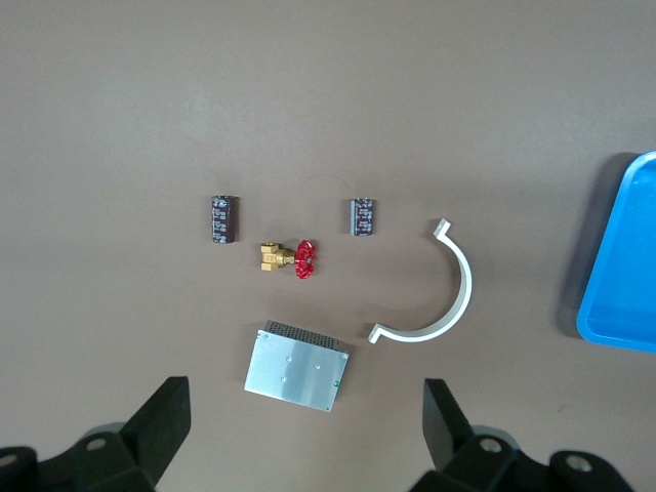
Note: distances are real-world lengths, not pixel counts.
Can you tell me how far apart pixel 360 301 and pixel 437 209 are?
168 mm

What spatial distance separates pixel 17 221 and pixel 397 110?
0.55 m

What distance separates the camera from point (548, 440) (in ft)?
2.02

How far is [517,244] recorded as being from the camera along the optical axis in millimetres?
547

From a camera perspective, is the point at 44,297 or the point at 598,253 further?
the point at 44,297

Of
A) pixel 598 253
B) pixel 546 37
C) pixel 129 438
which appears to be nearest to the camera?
pixel 129 438

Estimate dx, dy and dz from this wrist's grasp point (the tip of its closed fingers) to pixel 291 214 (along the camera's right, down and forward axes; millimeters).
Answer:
(-44, -111, 384)

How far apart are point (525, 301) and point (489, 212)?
0.14 metres

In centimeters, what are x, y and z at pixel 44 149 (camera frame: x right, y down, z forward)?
(-39.0, -13.8, 53.6)

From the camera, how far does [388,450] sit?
2.059ft

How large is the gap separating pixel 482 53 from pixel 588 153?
19.2 centimetres

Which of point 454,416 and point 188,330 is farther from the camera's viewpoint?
point 188,330

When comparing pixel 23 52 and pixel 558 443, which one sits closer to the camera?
pixel 23 52

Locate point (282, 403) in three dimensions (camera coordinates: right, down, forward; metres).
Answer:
(-0.076, 0.237, 0.614)

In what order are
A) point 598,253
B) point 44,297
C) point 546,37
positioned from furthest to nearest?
point 44,297 → point 598,253 → point 546,37

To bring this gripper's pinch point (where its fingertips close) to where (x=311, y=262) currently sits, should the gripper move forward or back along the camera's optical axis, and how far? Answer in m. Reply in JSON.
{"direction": "forward", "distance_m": 0.378}

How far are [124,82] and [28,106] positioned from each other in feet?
0.45

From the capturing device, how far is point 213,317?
0.59m

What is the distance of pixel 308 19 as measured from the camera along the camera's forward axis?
49.2cm

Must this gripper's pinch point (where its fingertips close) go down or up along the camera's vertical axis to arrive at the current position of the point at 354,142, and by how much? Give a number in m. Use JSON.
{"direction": "up", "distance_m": 0.204}

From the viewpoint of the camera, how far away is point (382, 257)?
55.8cm

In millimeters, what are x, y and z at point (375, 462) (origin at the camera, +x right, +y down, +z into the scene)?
(71, 341, 633)

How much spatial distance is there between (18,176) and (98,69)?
0.19m

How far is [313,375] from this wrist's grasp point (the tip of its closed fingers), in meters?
0.41

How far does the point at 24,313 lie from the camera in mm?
591

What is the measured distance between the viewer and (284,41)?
0.50 m

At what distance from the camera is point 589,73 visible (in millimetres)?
495
